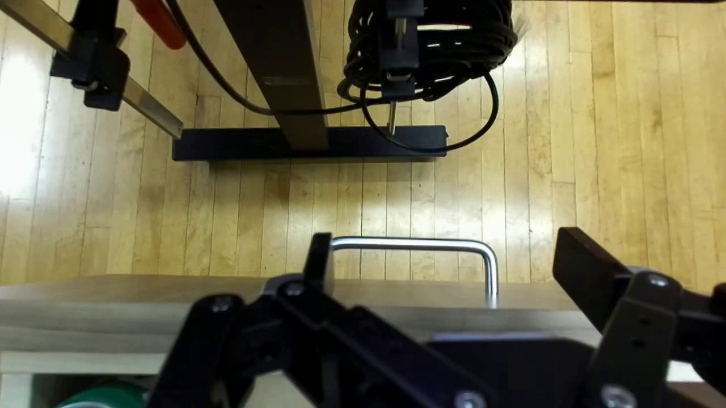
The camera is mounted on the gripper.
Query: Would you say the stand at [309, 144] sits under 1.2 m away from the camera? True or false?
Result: True.
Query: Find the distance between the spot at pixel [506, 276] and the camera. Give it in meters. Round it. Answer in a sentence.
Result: Seen from the camera, the spot at pixel [506, 276] lies at a depth of 0.98 m.
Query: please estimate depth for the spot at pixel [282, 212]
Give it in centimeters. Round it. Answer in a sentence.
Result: From the lens, the spot at pixel [282, 212] is about 98 cm away.
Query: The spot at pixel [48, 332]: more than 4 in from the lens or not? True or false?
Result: True.
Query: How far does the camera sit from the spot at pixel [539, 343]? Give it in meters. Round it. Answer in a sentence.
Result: The estimated depth of the spot at pixel [539, 343] from the camera is 0.09 m.
